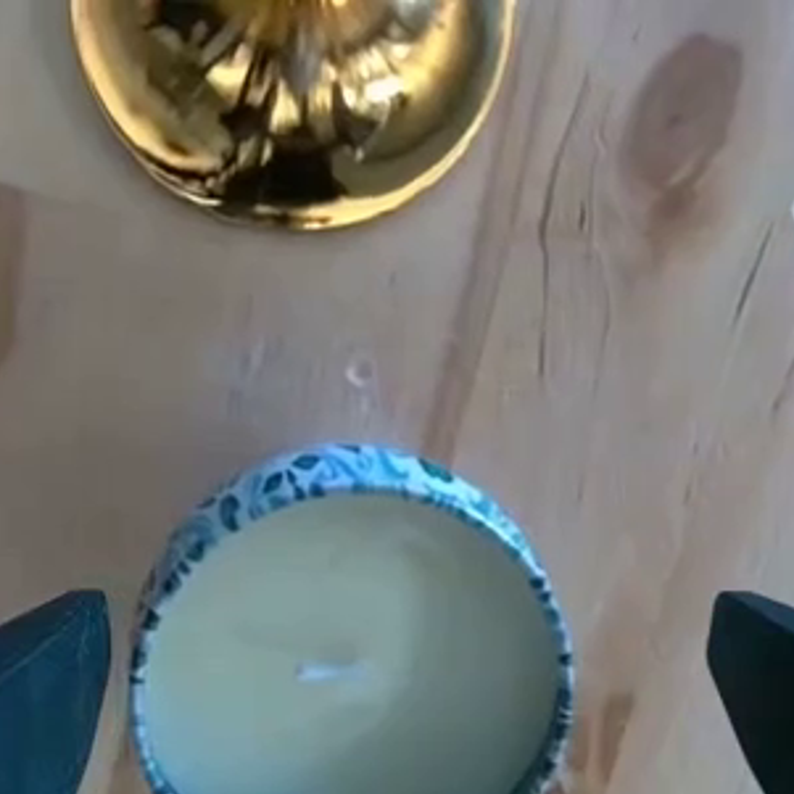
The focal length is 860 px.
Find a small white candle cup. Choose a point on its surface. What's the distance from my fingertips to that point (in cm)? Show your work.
Where the fingertips would meet: pixel (429, 621), depth ≈ 10.9 cm
Small white candle cup: pixel (349, 695), depth ≈ 12.1 cm
Forward = object depth - fingertip depth = 12.1 - 10.9 = 1.2 cm
Right of the fingertips ≈ -1.0 cm
Down from the fingertips ≈ 1.3 cm
Distance = sqrt(forward^2 + right^2 + down^2) = sqrt(1.2^2 + (-1.0)^2 + 1.3^2) = 2.0 cm
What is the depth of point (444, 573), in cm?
11.6
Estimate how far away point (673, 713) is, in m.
0.158
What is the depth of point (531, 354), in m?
0.147
